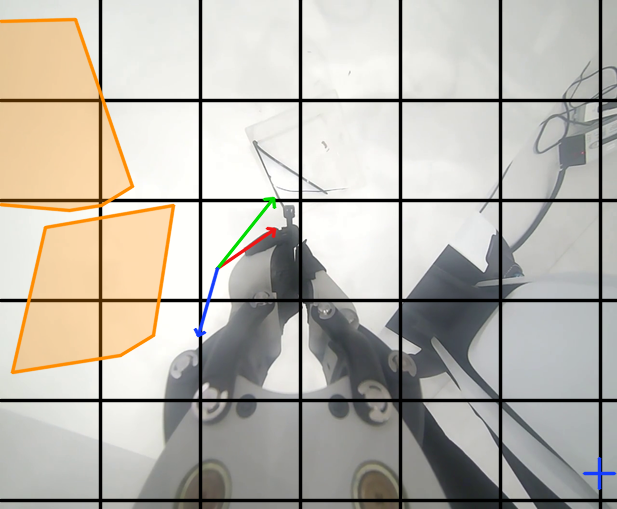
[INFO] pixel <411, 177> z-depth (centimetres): 26
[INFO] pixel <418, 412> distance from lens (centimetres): 6
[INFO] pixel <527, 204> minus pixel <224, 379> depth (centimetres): 97
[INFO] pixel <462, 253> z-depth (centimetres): 66
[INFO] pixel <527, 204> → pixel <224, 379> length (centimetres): 152
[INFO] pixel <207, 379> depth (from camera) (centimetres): 6
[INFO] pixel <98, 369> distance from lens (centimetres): 27
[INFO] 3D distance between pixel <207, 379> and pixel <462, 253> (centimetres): 80
